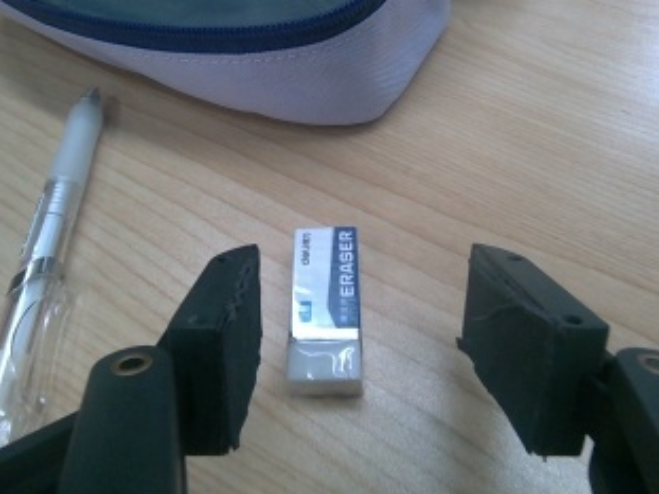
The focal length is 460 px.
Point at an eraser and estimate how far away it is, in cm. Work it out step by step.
Pixel: (327, 310)
Edge pixels: (324, 227), (324, 393)
Span in the image = 393 − 227 = 166 px
Real span ≈ 4.3 cm
Distance = focal length × real span / span in the image = 460 × 4.3 / 166 = 11.9 cm
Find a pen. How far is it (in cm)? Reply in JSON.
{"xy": [45, 263], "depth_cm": 13.1}
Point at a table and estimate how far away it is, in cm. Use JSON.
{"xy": [619, 160], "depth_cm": 14.7}
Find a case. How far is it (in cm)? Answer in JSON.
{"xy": [301, 64], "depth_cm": 13.6}
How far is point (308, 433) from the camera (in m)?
0.107
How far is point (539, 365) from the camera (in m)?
0.070
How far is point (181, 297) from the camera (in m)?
0.131
